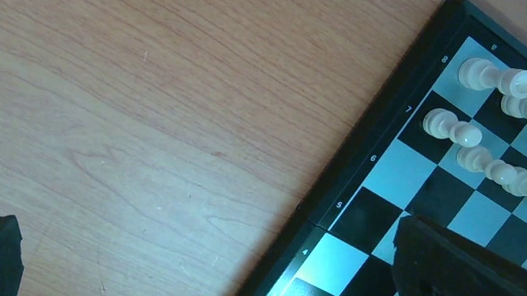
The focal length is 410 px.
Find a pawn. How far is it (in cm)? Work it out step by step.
Position in the image: (441, 124)
Edge pixels: (425, 115), (479, 142)
Span in the image = sqrt((479 - 425)^2 + (142 - 115)^2) = 60 px
True span ≈ 2.8 cm
Depth = focal length * true span / span in the image = 410 * 2.8 / 60 = 19.1 cm
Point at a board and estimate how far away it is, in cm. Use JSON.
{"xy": [322, 285], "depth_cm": 23.3}
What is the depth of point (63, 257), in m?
0.225
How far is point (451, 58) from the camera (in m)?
0.208
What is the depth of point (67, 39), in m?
0.198
